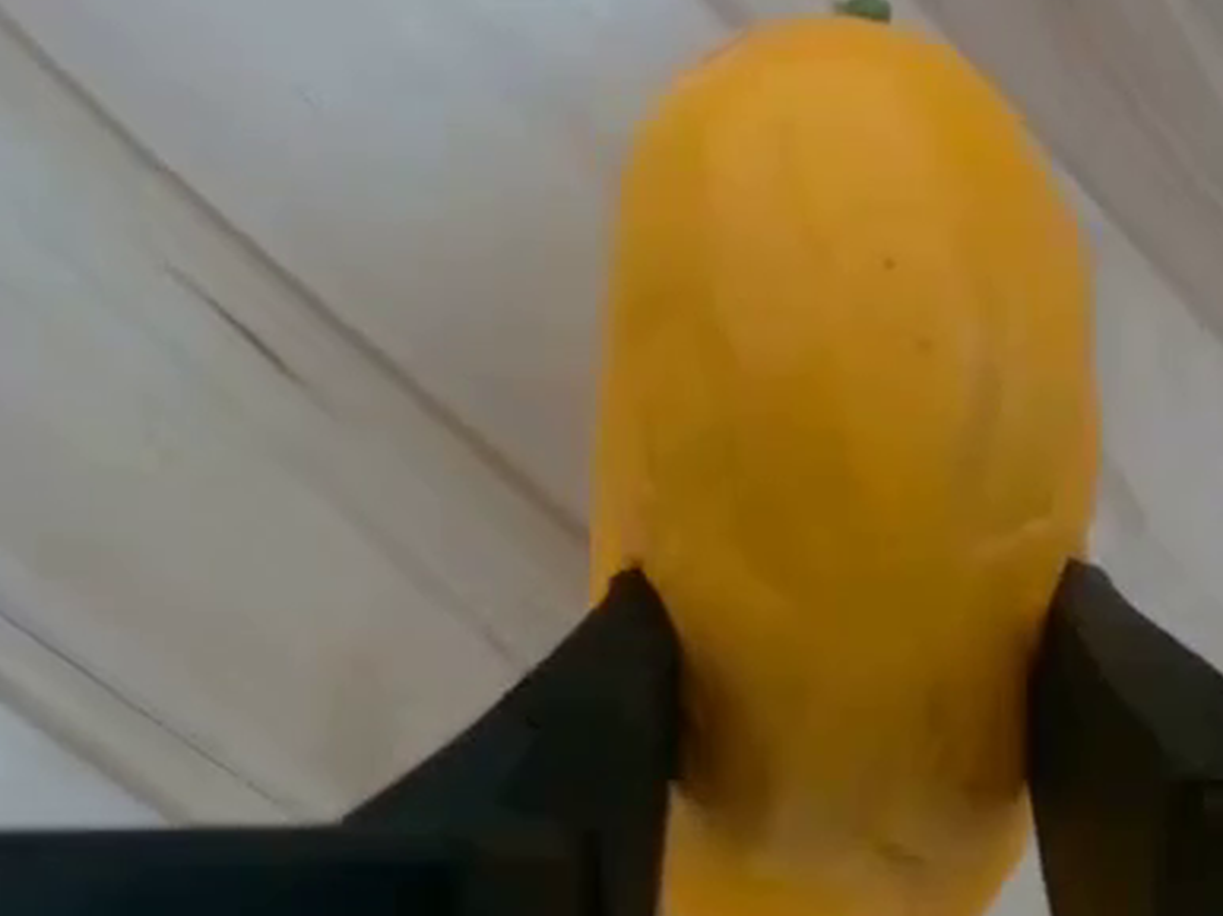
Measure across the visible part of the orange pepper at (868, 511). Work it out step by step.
Actual span ≈ 4.9 cm
Edges: (594, 511), (1091, 511)
Apparent span = 1091 − 594 = 497 px
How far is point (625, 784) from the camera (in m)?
0.072
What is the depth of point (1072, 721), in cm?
7.2
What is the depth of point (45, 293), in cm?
12.4
